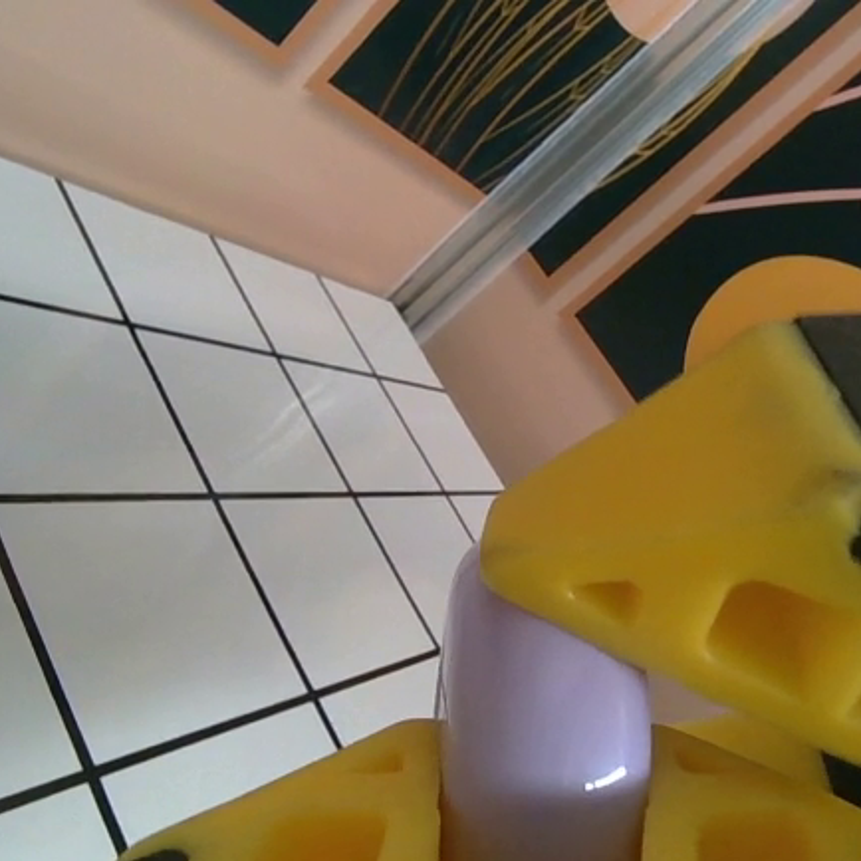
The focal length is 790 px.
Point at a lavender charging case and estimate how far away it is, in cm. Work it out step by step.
Position in the image: (538, 766)
Edges: (441, 748), (651, 748)
Span in pixels = 651 − 441 = 210 px
Physical span ≈ 1.9 cm
Depth = focal length × physical span ÷ span in pixels = 790 × 1.9 ÷ 210 = 7.1 cm
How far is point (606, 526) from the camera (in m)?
0.07
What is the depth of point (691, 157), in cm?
63.5
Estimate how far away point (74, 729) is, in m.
0.24
